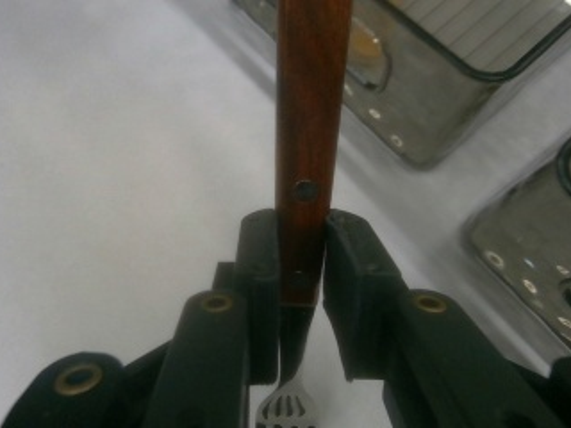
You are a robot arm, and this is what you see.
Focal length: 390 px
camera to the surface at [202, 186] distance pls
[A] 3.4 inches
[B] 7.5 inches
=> B
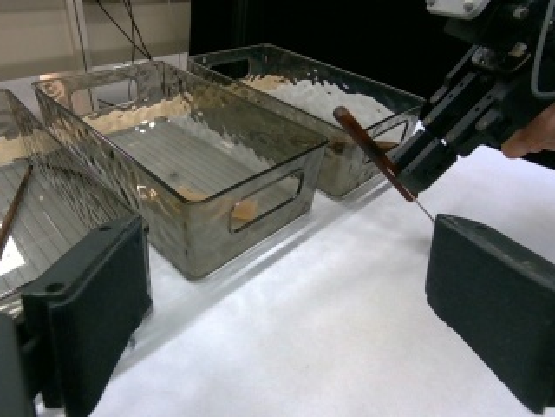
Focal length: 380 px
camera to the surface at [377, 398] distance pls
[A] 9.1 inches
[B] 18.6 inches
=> A
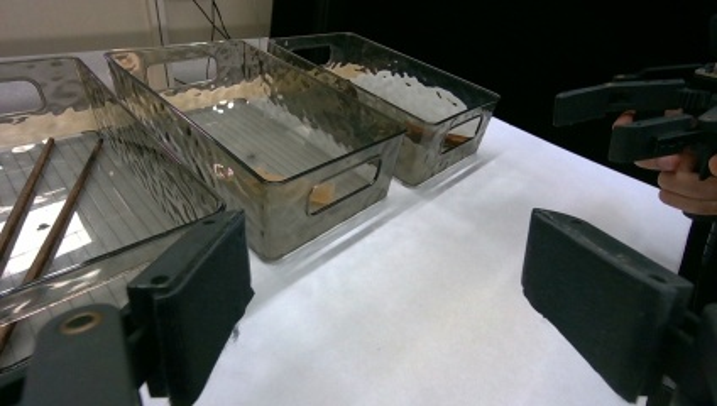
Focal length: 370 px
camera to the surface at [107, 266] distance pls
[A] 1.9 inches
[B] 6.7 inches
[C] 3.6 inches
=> B
